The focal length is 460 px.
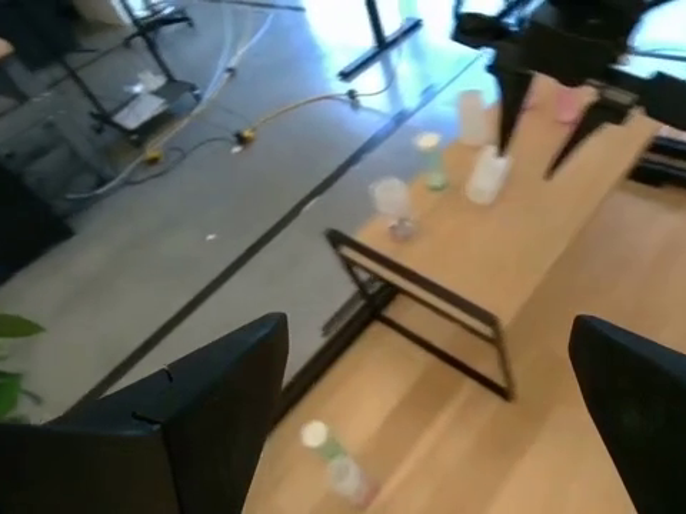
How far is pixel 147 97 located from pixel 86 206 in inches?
34.56

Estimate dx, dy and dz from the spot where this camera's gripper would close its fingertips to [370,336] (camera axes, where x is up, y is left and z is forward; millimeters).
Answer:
(-81, -16, 481)

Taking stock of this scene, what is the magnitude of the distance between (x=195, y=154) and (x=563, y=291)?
2656 millimetres

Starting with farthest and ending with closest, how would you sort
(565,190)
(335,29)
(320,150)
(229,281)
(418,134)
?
(335,29) > (320,150) > (418,134) > (229,281) > (565,190)

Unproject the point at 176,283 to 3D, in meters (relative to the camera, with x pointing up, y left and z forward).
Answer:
(-0.118, 0.733, 2.125)

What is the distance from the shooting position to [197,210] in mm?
2454

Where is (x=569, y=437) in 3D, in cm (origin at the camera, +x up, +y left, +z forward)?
(-18.0, -22.4, 43.5)

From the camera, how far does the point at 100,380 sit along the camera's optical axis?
6.151 feet

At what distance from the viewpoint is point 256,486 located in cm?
51.0

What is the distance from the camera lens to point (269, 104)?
9.839ft

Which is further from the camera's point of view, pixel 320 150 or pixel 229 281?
pixel 320 150

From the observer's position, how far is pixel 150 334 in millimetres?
1960

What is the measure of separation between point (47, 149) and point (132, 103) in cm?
67.4

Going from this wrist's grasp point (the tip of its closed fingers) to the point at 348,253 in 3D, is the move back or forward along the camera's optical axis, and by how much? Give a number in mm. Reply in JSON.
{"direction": "forward", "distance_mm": 371}

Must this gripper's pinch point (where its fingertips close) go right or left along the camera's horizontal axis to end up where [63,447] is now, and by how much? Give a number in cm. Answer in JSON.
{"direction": "left", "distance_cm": 4.8}

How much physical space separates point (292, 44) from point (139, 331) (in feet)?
8.175

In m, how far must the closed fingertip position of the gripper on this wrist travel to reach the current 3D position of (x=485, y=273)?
0.331

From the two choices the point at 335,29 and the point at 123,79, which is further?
the point at 123,79

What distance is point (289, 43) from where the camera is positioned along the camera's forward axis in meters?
3.541

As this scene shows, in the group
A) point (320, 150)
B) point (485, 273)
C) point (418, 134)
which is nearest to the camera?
point (485, 273)

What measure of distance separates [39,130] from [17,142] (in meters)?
0.125

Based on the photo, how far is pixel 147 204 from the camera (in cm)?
263.5

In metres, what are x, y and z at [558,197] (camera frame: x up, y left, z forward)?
(0.060, -0.219, 0.451)

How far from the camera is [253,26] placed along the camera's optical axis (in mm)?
3987

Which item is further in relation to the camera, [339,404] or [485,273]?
[339,404]

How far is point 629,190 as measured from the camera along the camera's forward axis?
0.611m

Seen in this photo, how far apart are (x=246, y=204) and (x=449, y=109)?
1.167 meters
